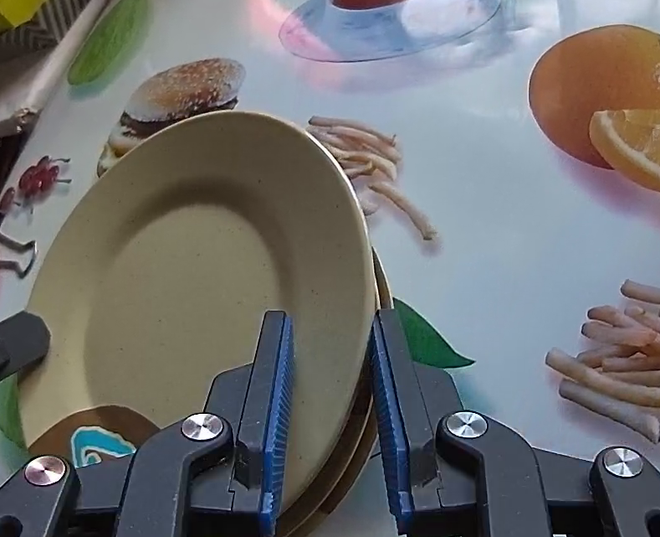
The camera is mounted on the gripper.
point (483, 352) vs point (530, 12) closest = point (483, 352)
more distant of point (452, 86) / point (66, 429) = point (452, 86)
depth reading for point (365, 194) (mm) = 181
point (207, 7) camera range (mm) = 281
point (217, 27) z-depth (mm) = 267
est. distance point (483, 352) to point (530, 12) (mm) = 136
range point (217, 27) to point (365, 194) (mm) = 161
